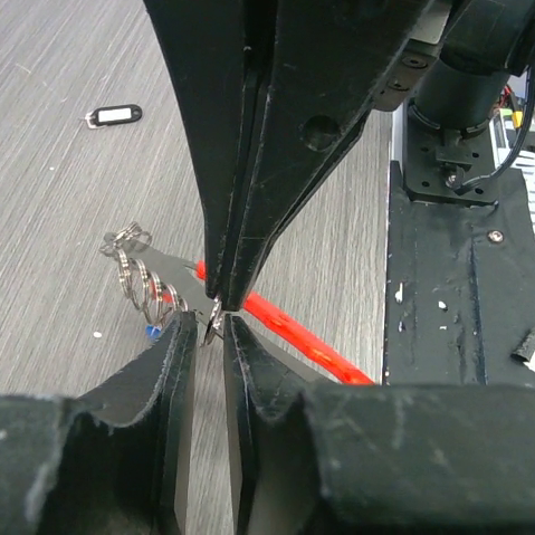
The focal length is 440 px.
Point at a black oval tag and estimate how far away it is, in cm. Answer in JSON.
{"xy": [114, 114], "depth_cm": 41.6}
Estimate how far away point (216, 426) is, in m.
0.265
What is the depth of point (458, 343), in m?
0.285
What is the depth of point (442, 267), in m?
0.316
